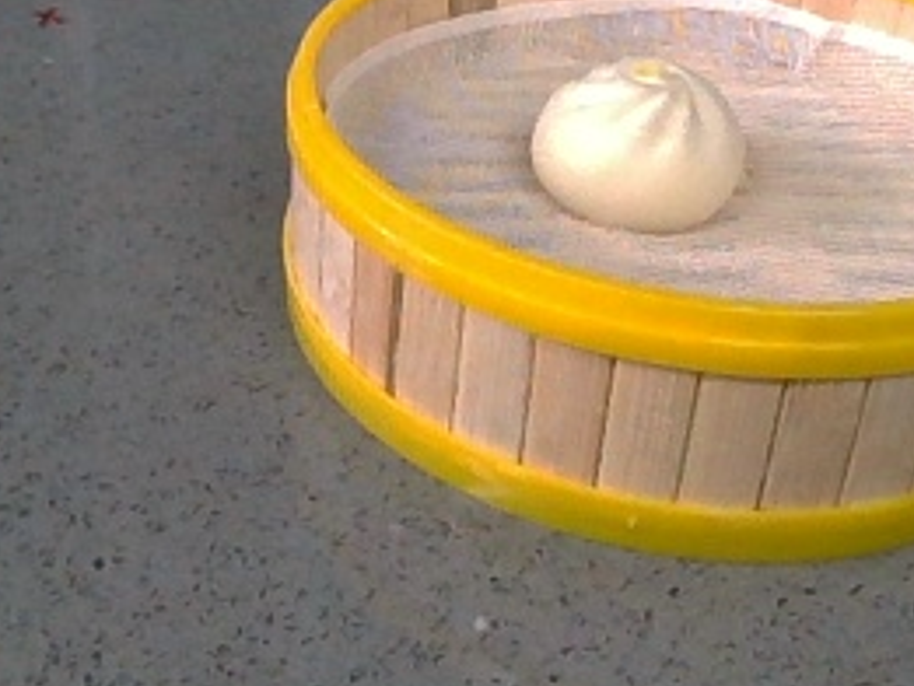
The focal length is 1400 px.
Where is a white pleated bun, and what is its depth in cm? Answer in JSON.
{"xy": [642, 141], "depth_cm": 36.8}
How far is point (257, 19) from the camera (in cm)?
55.4
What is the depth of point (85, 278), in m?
0.398
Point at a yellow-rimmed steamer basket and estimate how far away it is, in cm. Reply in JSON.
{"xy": [677, 393], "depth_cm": 29.4}
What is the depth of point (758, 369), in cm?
28.7
